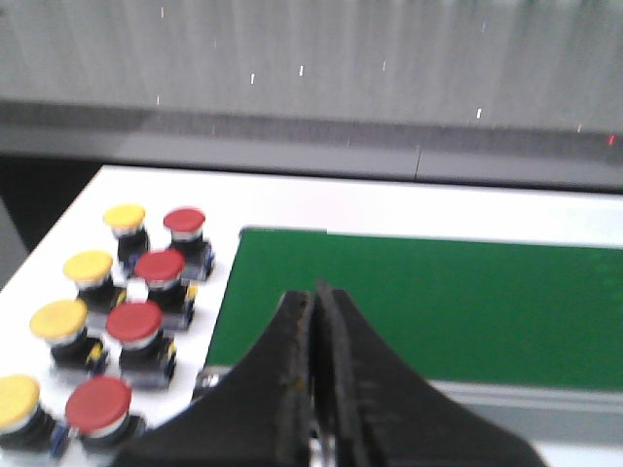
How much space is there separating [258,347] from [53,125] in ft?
2.095

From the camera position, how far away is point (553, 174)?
59.9cm

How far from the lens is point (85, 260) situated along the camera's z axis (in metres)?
0.392

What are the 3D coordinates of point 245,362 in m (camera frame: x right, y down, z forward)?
(-0.011, 0.024, 0.078)

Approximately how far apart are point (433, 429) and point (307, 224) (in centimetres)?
49.3

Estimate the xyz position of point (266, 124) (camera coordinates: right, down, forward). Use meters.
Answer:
(-0.056, -0.108, 0.584)

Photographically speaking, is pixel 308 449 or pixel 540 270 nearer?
pixel 308 449

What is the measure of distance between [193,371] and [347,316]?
1.098ft

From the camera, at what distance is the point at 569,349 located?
33.6cm

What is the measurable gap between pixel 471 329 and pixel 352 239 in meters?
0.126

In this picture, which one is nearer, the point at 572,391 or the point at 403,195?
the point at 572,391

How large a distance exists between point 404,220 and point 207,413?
51.4cm

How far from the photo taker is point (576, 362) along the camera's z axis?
32.7 centimetres

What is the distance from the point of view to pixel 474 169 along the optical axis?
603 millimetres

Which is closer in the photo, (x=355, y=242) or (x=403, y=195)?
(x=355, y=242)

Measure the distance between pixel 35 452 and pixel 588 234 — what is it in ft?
1.839

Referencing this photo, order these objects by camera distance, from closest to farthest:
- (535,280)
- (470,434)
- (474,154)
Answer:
(470,434) < (535,280) < (474,154)

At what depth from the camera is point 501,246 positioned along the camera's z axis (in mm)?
421

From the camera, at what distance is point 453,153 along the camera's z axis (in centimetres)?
58.8

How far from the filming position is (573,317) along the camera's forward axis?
35.9 cm

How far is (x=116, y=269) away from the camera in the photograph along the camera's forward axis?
0.486 metres

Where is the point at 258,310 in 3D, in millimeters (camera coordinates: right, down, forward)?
(-41, 75, 360)

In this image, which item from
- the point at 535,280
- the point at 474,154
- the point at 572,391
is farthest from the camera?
the point at 474,154
